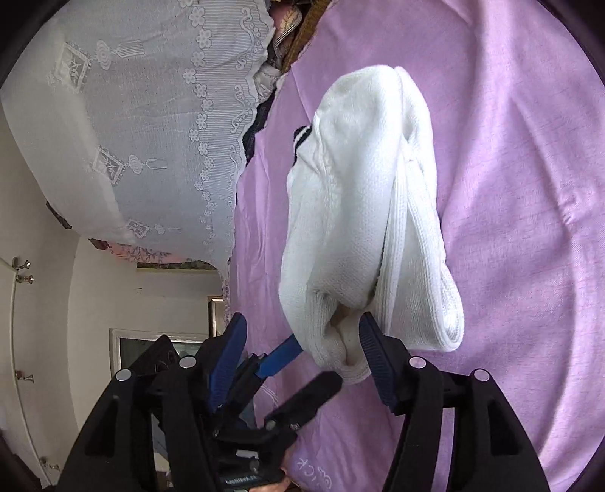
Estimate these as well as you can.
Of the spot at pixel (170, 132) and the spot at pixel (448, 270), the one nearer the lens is the spot at pixel (448, 270).
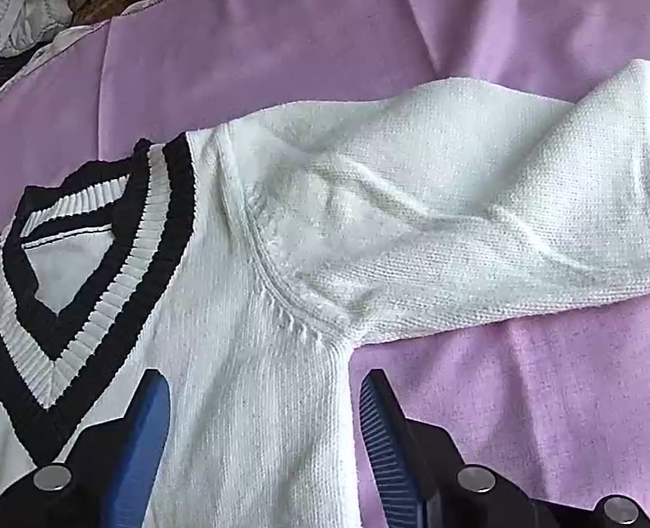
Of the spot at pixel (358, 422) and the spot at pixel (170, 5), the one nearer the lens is the spot at pixel (358, 422).
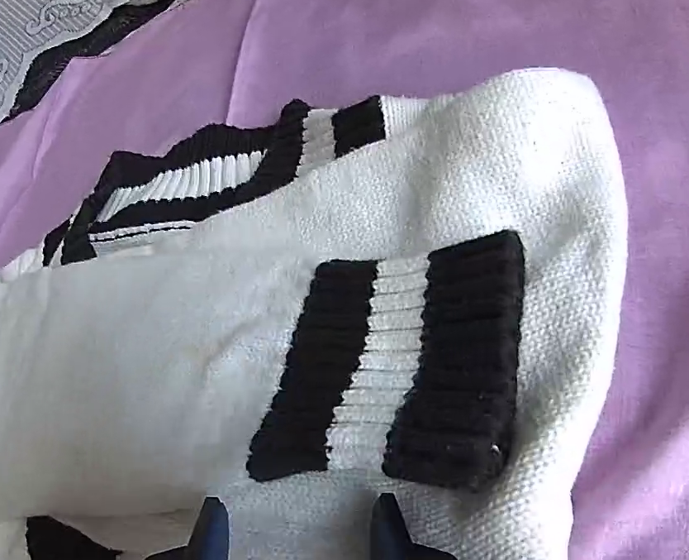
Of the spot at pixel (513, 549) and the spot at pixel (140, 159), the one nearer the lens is the spot at pixel (513, 549).
